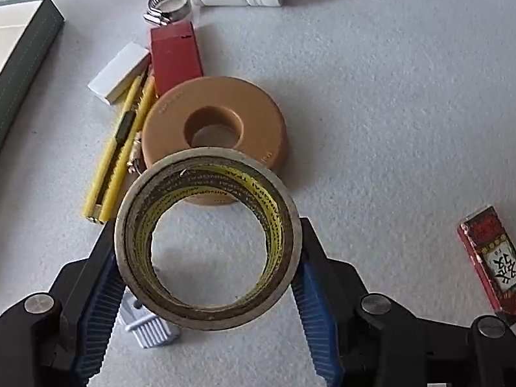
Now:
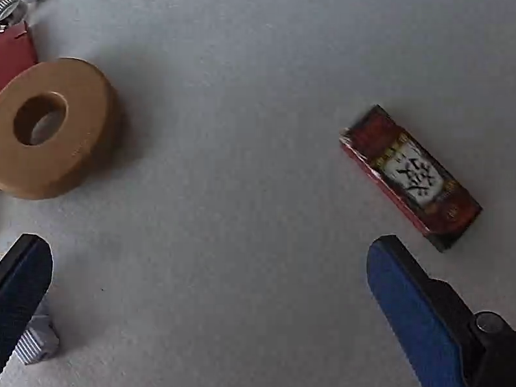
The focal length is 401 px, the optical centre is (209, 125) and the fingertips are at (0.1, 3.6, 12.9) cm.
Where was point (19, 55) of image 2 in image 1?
[185, 56]
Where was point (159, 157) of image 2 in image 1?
[313, 196]
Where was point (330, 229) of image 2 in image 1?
[434, 290]
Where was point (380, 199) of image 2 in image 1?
[473, 277]
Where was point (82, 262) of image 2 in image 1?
[219, 268]
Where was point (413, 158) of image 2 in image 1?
[506, 254]
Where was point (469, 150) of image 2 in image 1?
out of view
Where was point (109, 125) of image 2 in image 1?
[279, 158]
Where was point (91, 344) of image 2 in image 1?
[211, 341]
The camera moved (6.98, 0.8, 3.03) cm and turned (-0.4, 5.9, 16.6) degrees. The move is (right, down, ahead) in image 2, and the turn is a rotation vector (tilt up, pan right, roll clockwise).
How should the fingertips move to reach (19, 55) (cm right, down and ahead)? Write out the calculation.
Same point in image 1: (185, 56)
Lens distortion: too large to triangulate
Depth by eye ≈ 24.7 cm
Right of the camera ≈ -12.9 cm
Down from the camera ≈ -4.7 cm
Offset = (right, down, depth) - fingertips = (-12.9, -4.7, 24.7) - (0.1, 3.6, 12.9) = (-13.0, -8.3, 11.8) cm
Is that point where the fingertips would close? no
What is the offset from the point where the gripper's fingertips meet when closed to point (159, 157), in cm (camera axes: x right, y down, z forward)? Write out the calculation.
Same point in image 1: (313, 196)
Lens distortion: small
Corrected for the turn = (313, 196) rotated by (0.4, -5.9, -16.6) degrees = (285, 166)
Shift in x = 285 - 159 = 126 px
Pixels from centre = 285 - 209 = 76 px
Depth = (focal length * move right - pixels from centre * move ahead) / shift = (401 * 6.98 - 76 * 3.03) / 126 = (2798.98 - 230.28) / 126 = 2568.7 / 126 = 20.4 cm
Right of the camera = (x - centre x) * depth / focal length = (159 - 209) * 20.4 / 401 = -2.5 cm
Down from the camera = (y - centre y) * depth / focal length = (157 - 125) * 20.4 / 401 = 1.6 cm
Offset = (right, down, depth) - fingertips = (-2.5, 1.6, 20.4) - (0.1, 3.6, 12.9) = (-2.6, -2.0, 7.5) cm
Is that point where the fingertips would close? no
